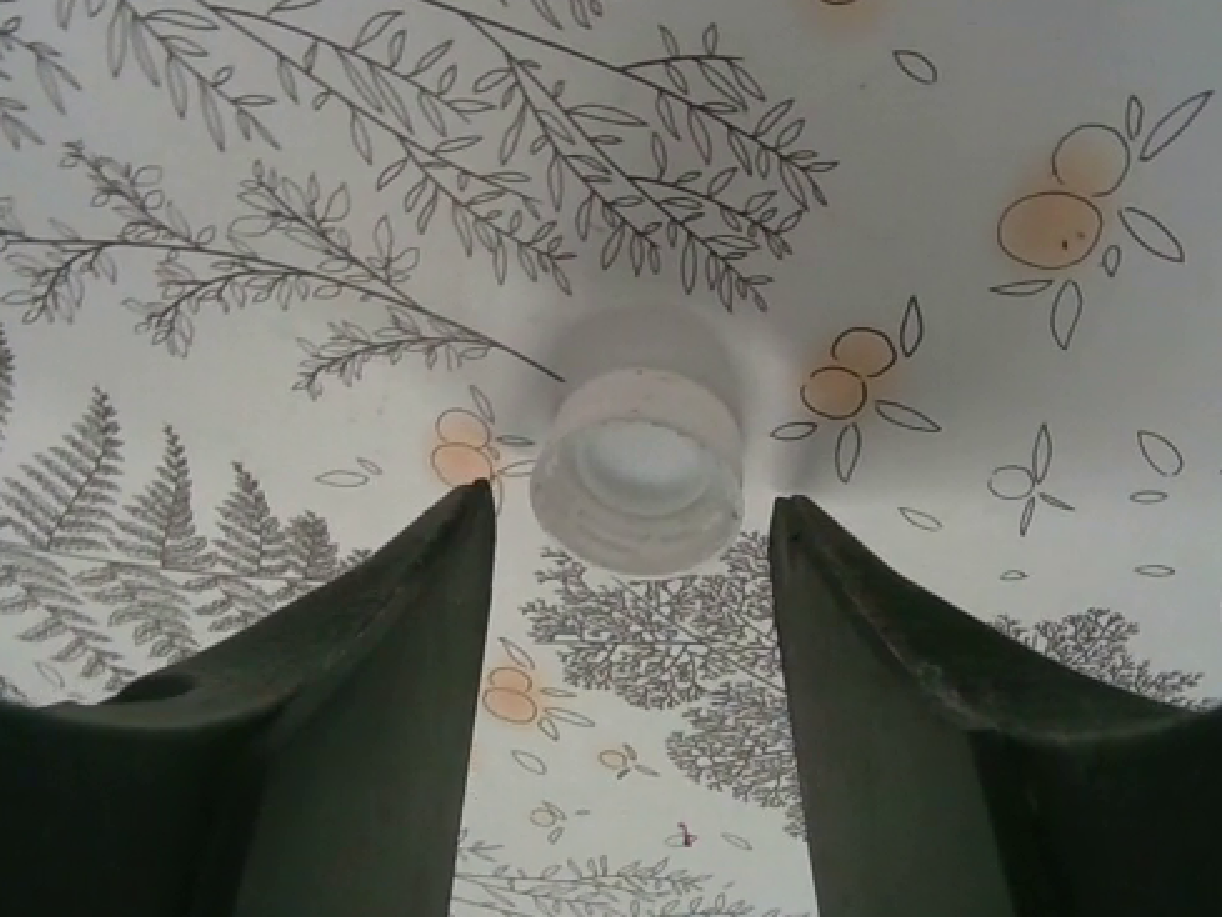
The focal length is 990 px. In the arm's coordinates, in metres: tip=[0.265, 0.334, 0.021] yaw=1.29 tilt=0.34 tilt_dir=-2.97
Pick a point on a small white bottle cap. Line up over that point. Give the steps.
Small white bottle cap: at (640, 468)
Where the gripper would land: (638, 479)
Gap right in the picture: about 0.000 m
Gap up in the picture: about 0.002 m
Picture right, in the arm's axes = (cos(yaw), sin(yaw)) = (cos(1.29), sin(1.29)) = (0.277, 0.961)
Picture up, in the arm's axes = (-sin(yaw), cos(yaw)) = (-0.961, 0.277)
Move = gap right * picture right + gap up * picture up = 0.000 * (0.277, 0.961) + 0.002 * (-0.961, 0.277) = (-0.002, 0.001) m
Target = tip + move = (0.265, 0.334) + (-0.002, 0.001) = (0.263, 0.335) m
Distance to move = sqrt((-0.002)^2 + 0.001^2) = 0.002 m
Lined up before the move (within 0.02 m)? 0.002 < 0.02, so yes
